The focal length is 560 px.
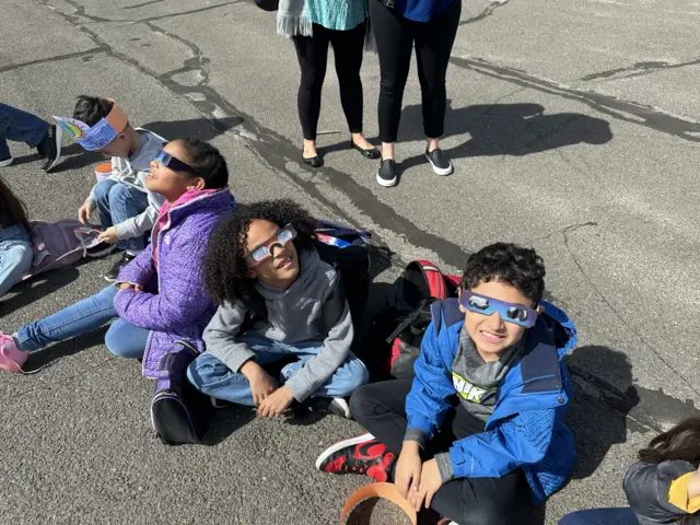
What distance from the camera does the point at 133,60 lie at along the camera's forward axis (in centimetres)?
667

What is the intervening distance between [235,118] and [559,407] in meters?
4.17

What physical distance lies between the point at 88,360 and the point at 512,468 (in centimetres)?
208

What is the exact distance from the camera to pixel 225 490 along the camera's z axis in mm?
2193

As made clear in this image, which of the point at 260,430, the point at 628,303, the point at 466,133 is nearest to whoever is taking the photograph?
the point at 260,430

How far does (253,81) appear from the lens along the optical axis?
5.93m

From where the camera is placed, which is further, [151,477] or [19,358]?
[19,358]

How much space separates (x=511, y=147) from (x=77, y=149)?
3656 millimetres

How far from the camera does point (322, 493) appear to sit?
2160mm

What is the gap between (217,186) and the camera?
261 centimetres

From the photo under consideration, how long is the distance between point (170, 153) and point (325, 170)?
1894 mm

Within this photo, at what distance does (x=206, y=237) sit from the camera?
2.38m

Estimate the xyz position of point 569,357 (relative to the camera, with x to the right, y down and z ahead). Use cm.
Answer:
(102, 44, 262)

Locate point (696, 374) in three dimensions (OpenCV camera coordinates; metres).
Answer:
(1.53, 0.49, 2.47)

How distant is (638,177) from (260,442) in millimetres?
3151

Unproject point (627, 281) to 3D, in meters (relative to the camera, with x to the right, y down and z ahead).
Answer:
(1.50, 0.10, 3.04)

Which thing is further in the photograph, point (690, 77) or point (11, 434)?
point (690, 77)

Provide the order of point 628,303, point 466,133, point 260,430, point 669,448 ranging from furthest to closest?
point 466,133, point 628,303, point 260,430, point 669,448

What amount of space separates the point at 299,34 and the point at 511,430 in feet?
9.53

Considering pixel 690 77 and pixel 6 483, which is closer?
pixel 6 483

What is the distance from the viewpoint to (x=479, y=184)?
4.00 metres

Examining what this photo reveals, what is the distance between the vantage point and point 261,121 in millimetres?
5098

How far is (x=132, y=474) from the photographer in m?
2.27
